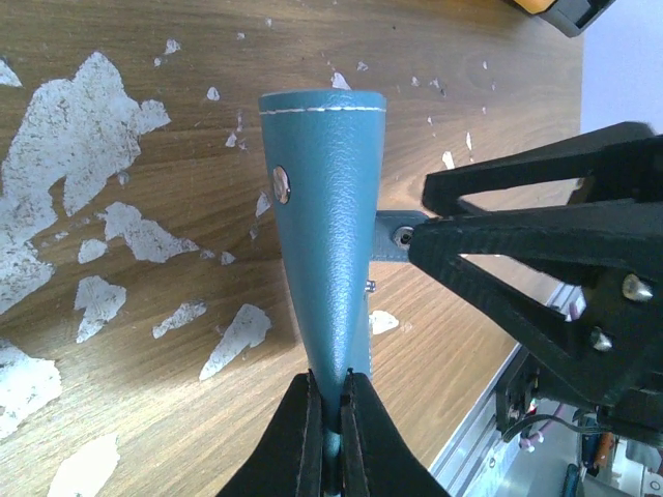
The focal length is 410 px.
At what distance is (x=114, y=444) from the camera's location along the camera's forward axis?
0.397ft

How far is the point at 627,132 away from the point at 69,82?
17.5 centimetres

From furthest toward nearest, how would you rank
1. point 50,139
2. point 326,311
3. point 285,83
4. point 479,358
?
1. point 479,358
2. point 285,83
3. point 50,139
4. point 326,311

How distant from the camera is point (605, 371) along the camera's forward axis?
0.403 feet

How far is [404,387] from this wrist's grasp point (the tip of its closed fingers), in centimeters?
17.1

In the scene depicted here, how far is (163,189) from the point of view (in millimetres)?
125

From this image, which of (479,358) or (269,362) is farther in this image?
(479,358)

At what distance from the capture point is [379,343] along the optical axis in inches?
8.90

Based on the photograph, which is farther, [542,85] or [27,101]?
[542,85]

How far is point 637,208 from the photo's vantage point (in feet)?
0.36

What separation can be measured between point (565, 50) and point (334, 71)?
420 millimetres

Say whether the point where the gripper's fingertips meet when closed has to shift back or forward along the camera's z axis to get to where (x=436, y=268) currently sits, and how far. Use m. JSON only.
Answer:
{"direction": "forward", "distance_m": 0.044}

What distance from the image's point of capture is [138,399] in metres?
0.13

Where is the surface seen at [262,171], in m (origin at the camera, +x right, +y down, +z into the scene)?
(-0.025, -0.031, 0.153)

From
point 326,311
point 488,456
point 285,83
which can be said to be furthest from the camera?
point 488,456

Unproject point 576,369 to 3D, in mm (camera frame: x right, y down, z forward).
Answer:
(78, 37, 128)

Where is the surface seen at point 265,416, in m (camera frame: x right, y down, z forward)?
(-0.026, 0.067, 0.167)

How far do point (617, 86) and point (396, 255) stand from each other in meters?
0.60

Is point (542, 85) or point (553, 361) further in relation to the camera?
point (542, 85)

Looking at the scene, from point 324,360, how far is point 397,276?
0.511 ft

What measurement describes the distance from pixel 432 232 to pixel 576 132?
537mm

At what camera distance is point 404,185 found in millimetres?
229

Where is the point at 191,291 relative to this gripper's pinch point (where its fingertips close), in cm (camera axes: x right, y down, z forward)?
(-4.7, -2.1, 4.1)

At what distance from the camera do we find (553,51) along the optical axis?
1.412 feet

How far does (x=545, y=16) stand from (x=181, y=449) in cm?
36.8

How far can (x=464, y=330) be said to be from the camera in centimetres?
31.6

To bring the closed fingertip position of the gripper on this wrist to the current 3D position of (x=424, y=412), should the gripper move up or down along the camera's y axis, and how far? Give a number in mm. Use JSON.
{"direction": "down", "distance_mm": 75}
